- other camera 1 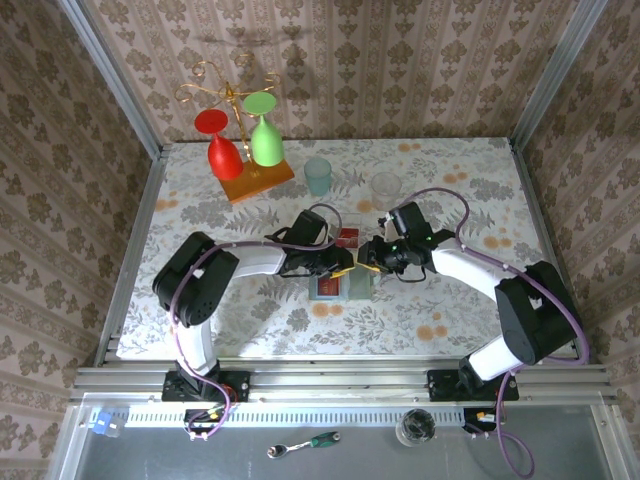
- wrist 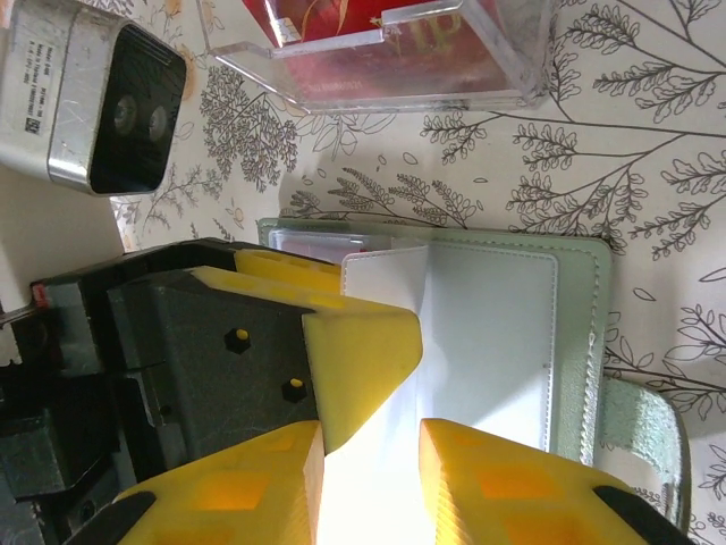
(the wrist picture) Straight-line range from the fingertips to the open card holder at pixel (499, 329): 75 mm.
